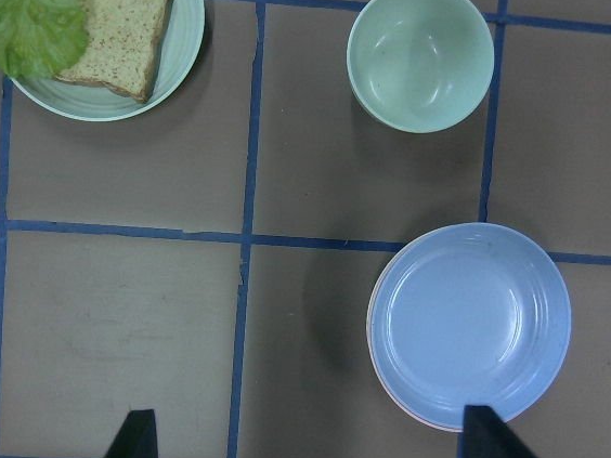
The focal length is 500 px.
(1) Is the cream-white plate at (x=80, y=102) located at the right of the gripper, in this picture? Return a boolean.
Solution: false
(2) would 30 cm of forward travel leave the gripper short of the blue plate at (x=470, y=308)
Return a boolean.
Solution: true
(3) Tool tip moves 63 cm along its heading. Still short of the cream-white plate at (x=80, y=102) afterwards? Return a boolean.
Solution: false
(4) How far is the blue plate at (x=470, y=308) displaced sideways from the gripper fingers? [centimetres] Roughly is fine.
Solution: From here, 19 cm to the right.
(5) My camera shows the cream-white plate at (x=80, y=102); should I move up or down in this frame to point straight at it?
Solution: Needs to go up.
